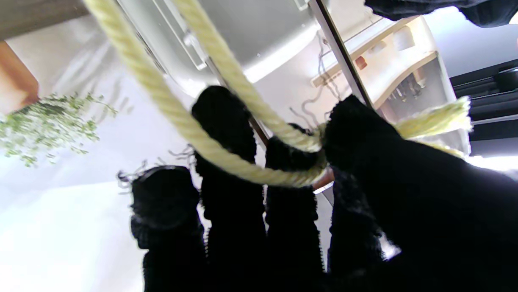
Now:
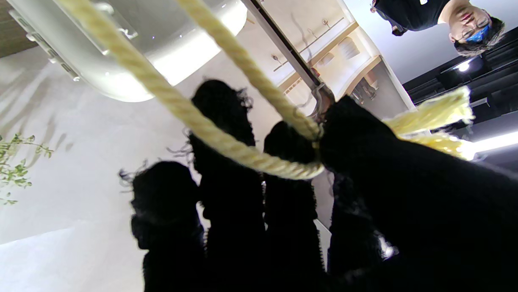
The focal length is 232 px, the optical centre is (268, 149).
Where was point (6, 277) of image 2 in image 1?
[77, 213]
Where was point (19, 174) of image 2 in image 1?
[89, 129]
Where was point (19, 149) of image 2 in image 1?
[91, 106]
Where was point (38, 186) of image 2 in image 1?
[104, 142]
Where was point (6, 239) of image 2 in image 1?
[78, 182]
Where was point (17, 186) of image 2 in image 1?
[88, 138]
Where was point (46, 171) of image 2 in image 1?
[111, 129]
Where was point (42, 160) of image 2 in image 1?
[108, 119]
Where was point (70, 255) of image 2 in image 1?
[127, 203]
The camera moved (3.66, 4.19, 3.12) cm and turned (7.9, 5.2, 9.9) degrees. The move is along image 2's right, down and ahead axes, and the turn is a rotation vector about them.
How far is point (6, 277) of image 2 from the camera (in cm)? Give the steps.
In image 1: (77, 213)
Lens distortion: too large to triangulate
Estimated depth: about 34.0 cm
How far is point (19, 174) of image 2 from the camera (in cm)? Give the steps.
In image 1: (89, 129)
Lens distortion: too large to triangulate
Estimated depth: about 39.4 cm
